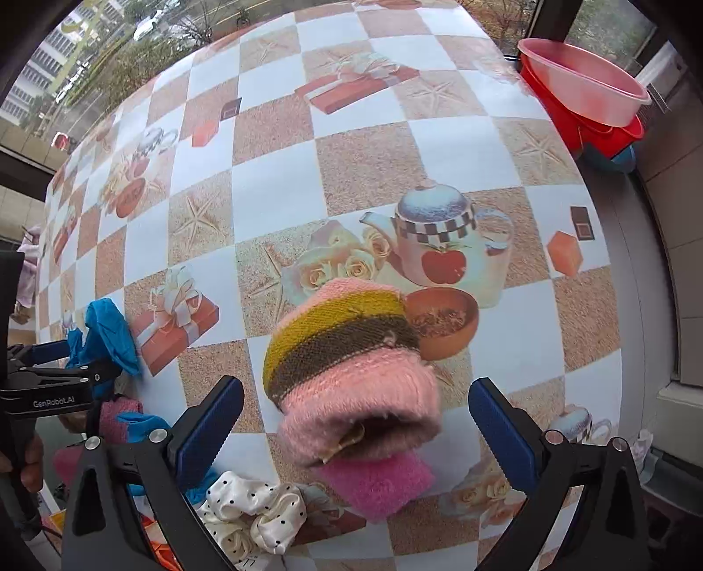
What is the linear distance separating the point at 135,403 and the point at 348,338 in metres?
0.21

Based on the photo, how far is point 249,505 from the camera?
0.12m

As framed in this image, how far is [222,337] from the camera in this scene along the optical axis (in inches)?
6.48

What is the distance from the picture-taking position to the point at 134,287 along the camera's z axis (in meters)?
0.18

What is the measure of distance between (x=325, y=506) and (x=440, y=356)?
0.13 metres

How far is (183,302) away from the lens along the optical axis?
0.559 ft

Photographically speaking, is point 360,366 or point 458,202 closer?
point 360,366

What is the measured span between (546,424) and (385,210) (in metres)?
0.18

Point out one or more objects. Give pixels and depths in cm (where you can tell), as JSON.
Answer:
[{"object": "white polka-dot scrunchie", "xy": [251, 514], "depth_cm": 11.7}, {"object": "red tub", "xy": [585, 92]}, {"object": "pink foam sponge", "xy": [378, 483], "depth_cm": 12.3}]

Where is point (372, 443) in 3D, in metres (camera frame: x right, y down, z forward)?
(0.009, 0.066, 0.113)

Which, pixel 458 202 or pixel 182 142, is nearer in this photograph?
pixel 458 202

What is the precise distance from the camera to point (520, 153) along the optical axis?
147 mm

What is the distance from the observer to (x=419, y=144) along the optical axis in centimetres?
15.7

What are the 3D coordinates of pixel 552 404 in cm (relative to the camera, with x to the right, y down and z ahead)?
(13.0, 6.8, 13.3)

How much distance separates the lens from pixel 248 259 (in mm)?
166

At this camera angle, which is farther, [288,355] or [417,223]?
[417,223]

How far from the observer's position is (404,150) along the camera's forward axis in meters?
0.16

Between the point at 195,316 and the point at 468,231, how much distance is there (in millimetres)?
190
